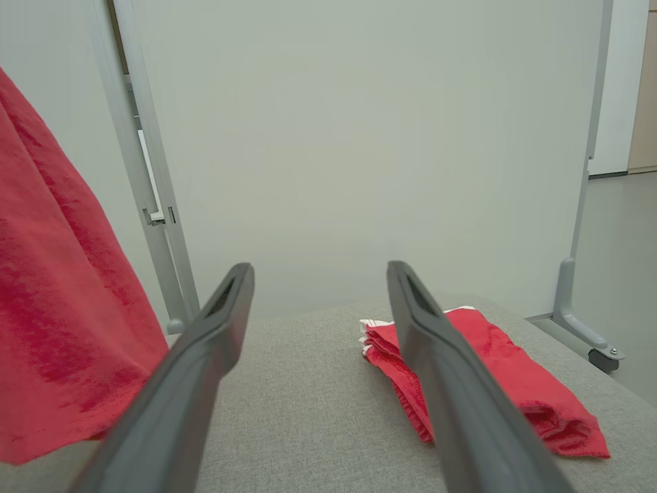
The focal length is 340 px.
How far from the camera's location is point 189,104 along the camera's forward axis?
0.629m

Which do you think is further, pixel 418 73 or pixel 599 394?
pixel 418 73

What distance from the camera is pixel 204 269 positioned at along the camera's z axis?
2.402 feet

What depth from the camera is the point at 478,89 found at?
0.733 metres

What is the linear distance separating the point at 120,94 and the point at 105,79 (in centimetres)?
3.6

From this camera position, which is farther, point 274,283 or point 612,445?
point 274,283

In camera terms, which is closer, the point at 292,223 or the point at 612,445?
the point at 612,445

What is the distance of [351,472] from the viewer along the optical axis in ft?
0.842

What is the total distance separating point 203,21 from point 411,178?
20.37 inches

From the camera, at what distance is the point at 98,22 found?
0.564m

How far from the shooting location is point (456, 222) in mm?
820

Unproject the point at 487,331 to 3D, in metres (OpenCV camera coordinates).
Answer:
(0.172, 0.091, 0.375)

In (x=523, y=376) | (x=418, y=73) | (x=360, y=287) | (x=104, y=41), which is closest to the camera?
(x=523, y=376)

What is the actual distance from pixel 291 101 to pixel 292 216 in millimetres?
233

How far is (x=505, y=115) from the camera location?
0.763 meters

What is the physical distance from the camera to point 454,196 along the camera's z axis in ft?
2.615

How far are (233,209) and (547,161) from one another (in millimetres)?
742

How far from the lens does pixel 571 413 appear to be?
25.4 centimetres

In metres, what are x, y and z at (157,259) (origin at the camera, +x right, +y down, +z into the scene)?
(-0.375, 0.027, 0.714)

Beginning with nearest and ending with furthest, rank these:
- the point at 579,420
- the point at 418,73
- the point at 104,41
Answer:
the point at 579,420
the point at 104,41
the point at 418,73

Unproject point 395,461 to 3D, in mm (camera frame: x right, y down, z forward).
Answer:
(52, 166, 263)

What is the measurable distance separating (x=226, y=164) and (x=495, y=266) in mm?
699

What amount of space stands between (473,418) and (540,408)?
0.249 meters
